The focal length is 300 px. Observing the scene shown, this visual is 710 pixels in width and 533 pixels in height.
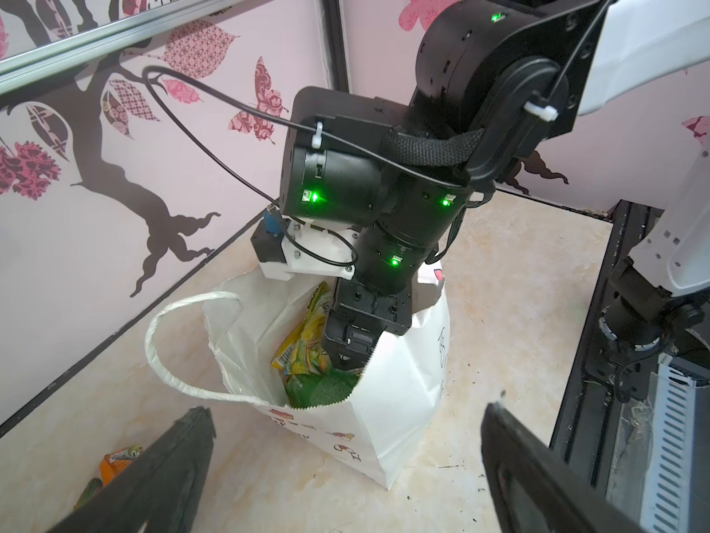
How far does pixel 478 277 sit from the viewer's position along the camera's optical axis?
0.58m

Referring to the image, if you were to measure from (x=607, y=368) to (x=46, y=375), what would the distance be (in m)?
0.95

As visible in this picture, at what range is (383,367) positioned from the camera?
22.7 cm

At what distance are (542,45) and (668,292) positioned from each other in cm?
37.9

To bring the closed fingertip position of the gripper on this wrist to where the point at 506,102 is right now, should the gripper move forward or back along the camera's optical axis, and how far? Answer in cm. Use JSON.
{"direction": "forward", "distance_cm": 4.2}

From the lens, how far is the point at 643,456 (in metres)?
0.39

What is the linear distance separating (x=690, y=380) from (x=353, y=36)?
0.92 meters

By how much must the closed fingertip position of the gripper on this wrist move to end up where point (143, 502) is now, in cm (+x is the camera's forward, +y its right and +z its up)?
(-2.4, -4.6, -0.6)

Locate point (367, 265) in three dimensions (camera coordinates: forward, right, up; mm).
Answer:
(243, 10, 1)

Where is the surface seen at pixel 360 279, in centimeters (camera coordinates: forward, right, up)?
(25.6, 0.4, -0.9)

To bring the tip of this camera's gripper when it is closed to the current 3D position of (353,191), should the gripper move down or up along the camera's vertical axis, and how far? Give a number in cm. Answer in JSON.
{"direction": "up", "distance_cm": 8.9}

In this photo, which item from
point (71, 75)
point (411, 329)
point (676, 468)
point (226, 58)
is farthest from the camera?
point (226, 58)

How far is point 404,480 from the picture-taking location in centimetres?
40.1

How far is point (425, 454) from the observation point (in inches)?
16.39

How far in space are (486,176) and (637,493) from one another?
43.8 cm

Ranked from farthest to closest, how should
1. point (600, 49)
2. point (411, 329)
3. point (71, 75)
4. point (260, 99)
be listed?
1. point (260, 99)
2. point (71, 75)
3. point (411, 329)
4. point (600, 49)

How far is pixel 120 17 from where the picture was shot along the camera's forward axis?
1.481 feet

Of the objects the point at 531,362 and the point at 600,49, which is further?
the point at 531,362

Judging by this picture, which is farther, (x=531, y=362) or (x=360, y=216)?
(x=531, y=362)

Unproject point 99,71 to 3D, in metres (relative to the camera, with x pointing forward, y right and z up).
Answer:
(0.458, -0.421, 0.300)

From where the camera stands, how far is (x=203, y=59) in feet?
1.89

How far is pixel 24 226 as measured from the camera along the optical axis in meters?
0.46

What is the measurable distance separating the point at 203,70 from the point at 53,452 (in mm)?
691

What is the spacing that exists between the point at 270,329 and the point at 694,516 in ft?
1.69

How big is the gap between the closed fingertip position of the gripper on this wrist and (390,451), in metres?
0.24

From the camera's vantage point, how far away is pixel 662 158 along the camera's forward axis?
1.874 feet

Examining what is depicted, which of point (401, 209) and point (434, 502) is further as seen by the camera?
point (434, 502)
